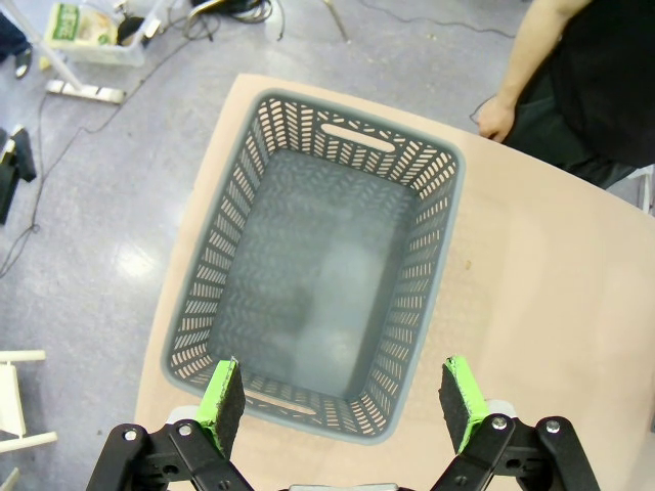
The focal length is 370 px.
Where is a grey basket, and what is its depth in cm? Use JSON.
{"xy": [317, 265], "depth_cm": 45.2}
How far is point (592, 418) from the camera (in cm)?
44.4
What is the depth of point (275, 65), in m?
1.428
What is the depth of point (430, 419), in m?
0.435
